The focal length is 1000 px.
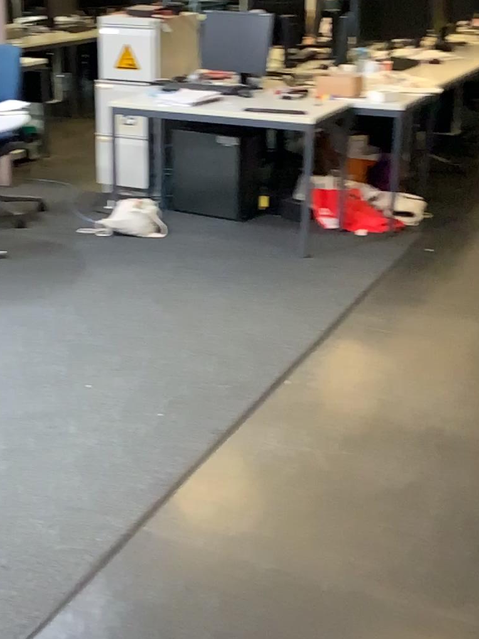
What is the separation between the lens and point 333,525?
2880 mm

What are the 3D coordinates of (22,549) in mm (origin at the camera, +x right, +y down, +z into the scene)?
(-587, 621, 2704)

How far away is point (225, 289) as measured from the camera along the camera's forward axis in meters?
4.67

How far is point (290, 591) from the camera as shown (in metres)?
2.59

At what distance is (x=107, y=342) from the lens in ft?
13.4

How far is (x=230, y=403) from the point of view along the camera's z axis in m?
3.58

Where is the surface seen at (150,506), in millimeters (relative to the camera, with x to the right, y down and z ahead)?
(-262, 546, 2932)

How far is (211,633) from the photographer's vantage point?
2.42m

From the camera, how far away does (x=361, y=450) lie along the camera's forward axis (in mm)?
3293

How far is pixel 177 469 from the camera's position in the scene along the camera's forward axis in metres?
3.14

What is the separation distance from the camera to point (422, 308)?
4.49 m
